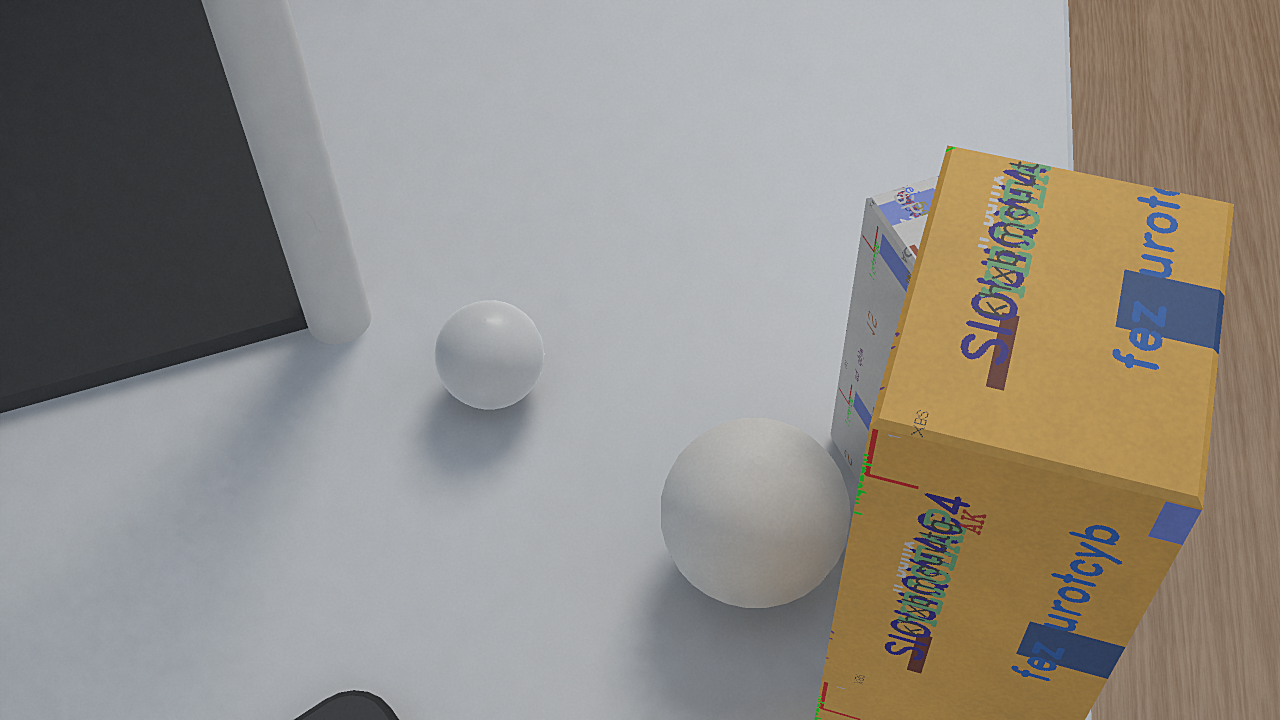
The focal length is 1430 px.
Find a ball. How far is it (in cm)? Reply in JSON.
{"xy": [489, 354], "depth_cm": 34.8}
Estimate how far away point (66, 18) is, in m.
0.458
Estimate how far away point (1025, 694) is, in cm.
19.3
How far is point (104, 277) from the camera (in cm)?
39.1
